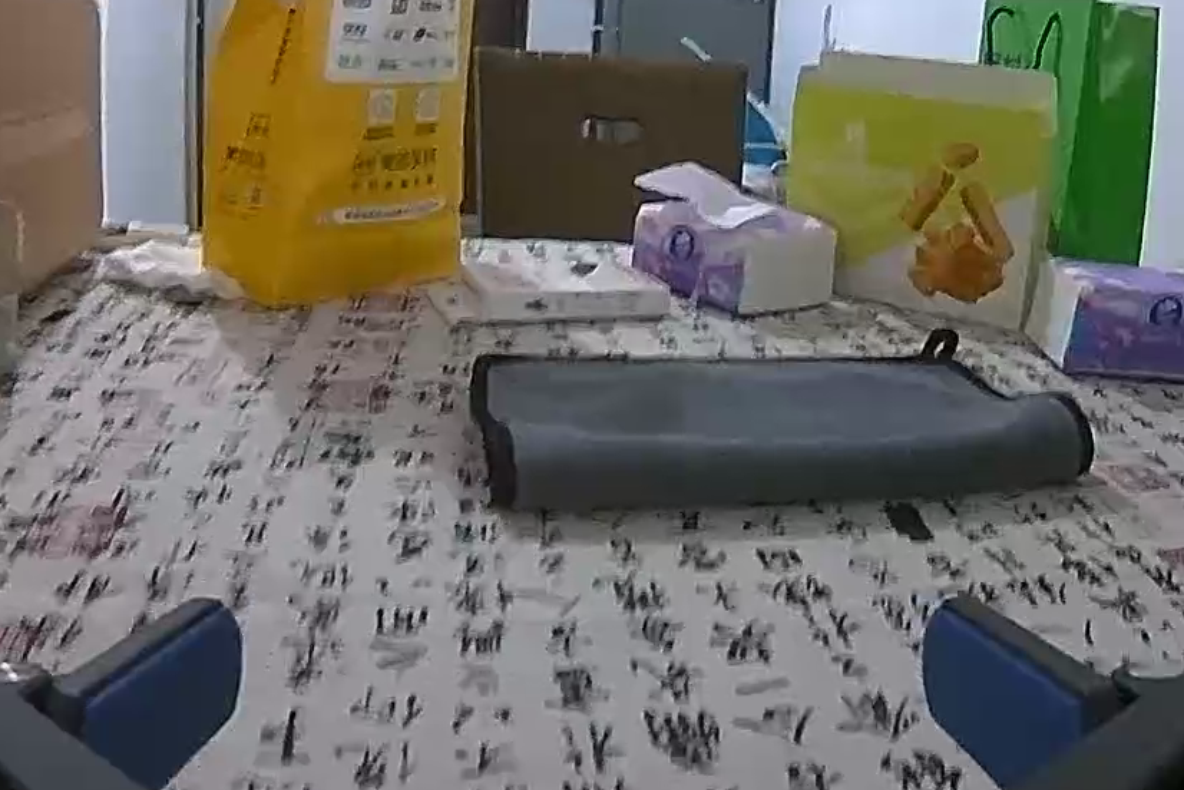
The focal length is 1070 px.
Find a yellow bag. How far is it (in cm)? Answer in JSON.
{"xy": [341, 93], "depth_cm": 68.7}
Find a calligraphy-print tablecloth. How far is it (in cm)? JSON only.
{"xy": [449, 624], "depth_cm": 35.0}
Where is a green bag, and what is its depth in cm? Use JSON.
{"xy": [1094, 122], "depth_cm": 77.6}
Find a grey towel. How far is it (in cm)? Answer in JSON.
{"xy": [771, 430], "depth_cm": 49.6}
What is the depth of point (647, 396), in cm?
53.6
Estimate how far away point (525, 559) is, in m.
0.40
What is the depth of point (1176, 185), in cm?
121.4
